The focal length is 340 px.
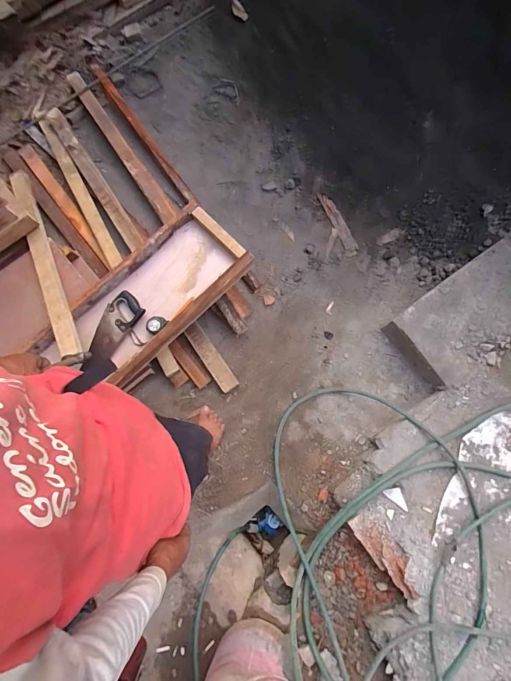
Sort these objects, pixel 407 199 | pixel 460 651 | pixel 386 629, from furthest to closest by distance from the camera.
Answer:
pixel 407 199 → pixel 386 629 → pixel 460 651

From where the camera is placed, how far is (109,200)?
1415 millimetres

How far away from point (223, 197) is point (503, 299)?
3.835 ft

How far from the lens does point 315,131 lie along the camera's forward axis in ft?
4.784

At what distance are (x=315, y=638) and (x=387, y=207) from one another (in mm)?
1593

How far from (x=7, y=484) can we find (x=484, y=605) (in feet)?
4.437

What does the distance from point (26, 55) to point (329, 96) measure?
1369 millimetres

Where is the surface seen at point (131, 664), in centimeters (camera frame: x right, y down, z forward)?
(-37.2, 96.8, 102.7)

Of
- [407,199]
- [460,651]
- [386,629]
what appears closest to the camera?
[460,651]

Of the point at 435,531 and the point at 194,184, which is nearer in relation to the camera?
the point at 435,531

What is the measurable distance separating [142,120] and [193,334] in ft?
3.396

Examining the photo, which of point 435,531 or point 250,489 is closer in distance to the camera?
point 435,531

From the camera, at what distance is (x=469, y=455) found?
1115 mm

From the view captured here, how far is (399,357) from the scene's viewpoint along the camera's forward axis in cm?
131.4

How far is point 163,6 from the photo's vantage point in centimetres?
167.0

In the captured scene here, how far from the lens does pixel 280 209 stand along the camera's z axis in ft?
4.819

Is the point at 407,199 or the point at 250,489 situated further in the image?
the point at 407,199

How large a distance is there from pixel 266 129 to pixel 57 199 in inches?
37.26

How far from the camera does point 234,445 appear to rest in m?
1.275

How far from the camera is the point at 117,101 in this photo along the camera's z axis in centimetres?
154.9

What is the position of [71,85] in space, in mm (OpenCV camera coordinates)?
(-826, -1146, 1542)

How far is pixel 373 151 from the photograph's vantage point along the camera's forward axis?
139.7cm

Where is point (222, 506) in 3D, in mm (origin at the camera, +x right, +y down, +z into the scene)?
(-117, 600, 1239)
